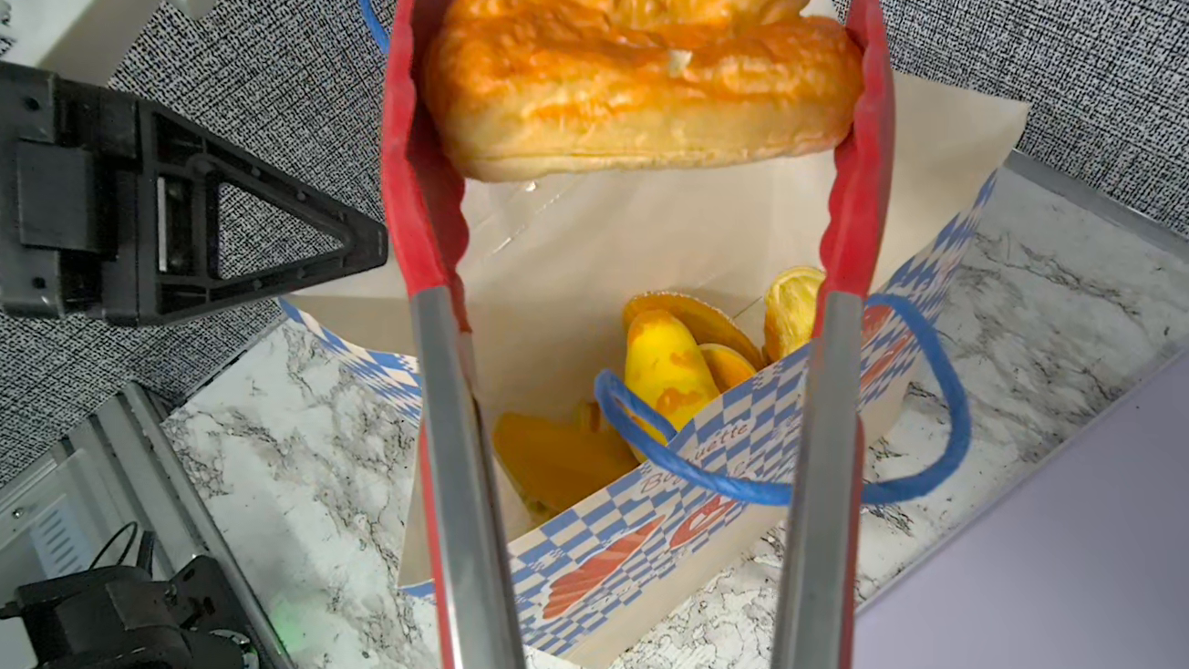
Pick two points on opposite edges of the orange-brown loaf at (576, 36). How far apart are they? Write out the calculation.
True span ~ 7.5 cm
Opposite edges: (433, 47), (830, 19)
Apparent span = sqrt((830 - 433)**2 + (47 - 19)**2) = 398 px
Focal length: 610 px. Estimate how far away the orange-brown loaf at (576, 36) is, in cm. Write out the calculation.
Distance = focal length * true span / apparent span = 610 * 7.5 / 398 = 11.5 cm
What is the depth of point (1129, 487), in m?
0.430
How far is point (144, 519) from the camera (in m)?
0.545
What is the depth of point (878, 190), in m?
0.102
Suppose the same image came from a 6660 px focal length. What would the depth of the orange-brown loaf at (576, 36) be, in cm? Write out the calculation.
Distance = focal length * true span / apparent span = 6660 * 7.5 / 398 = 125.5 cm
